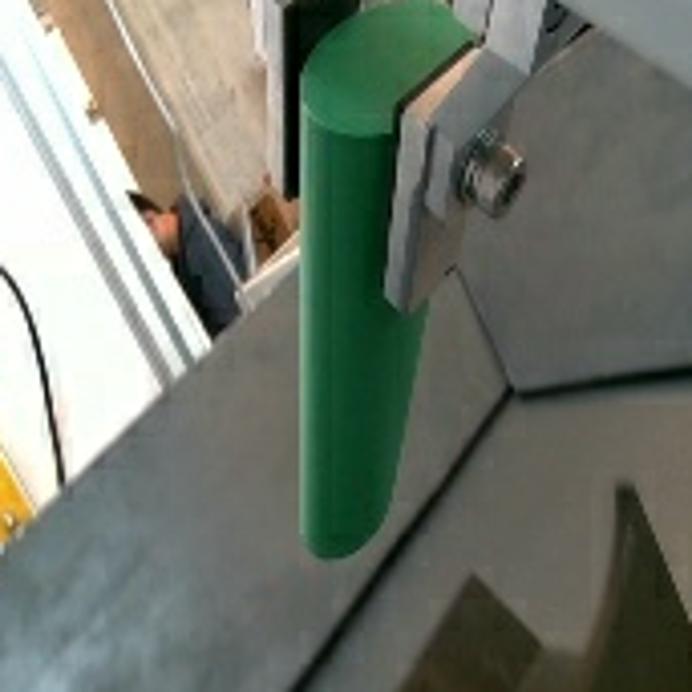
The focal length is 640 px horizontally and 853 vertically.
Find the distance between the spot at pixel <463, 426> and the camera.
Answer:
I'd say 49.1 centimeters.
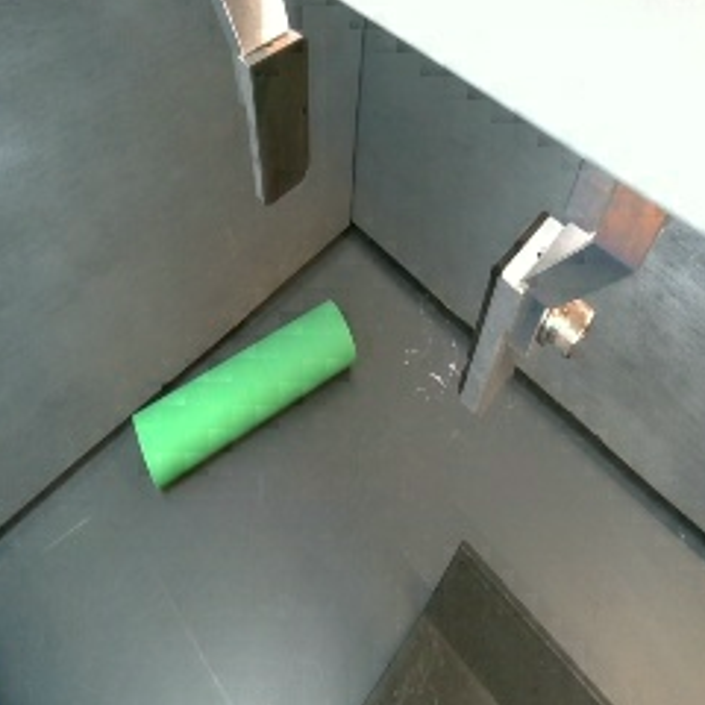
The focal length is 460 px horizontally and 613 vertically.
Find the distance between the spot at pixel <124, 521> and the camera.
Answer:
I'd say 28.9 centimeters.
